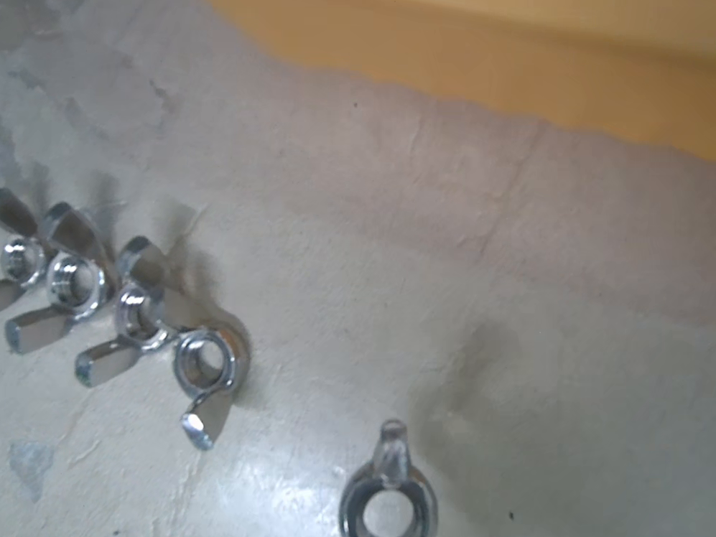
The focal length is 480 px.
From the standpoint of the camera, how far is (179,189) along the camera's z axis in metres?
0.150

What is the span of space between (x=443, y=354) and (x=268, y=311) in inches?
2.02

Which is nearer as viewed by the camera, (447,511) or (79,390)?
(447,511)

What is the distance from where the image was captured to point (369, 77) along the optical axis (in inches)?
5.43

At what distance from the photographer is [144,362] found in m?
0.150

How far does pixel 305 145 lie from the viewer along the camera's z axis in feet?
0.465

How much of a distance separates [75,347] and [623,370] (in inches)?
6.32

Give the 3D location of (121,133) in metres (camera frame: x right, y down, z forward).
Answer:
(-0.072, -0.037, 0.157)

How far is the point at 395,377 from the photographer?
13.0 centimetres

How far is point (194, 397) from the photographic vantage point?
0.452 ft

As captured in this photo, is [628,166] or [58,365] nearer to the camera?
[628,166]

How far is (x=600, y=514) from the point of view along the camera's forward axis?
114mm

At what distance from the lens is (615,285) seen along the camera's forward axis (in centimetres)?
11.8

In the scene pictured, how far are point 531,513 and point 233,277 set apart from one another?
102 millimetres

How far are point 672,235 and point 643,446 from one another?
5.0 centimetres

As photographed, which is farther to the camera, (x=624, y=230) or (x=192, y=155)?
(x=192, y=155)

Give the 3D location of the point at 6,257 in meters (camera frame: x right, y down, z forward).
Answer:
(-0.109, -0.002, 0.158)

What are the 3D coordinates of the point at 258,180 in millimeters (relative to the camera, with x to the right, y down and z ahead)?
(-28, -23, 144)

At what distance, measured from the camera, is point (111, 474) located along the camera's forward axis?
0.490 feet

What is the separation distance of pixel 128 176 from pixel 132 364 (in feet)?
0.175

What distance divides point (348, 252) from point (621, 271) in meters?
0.071
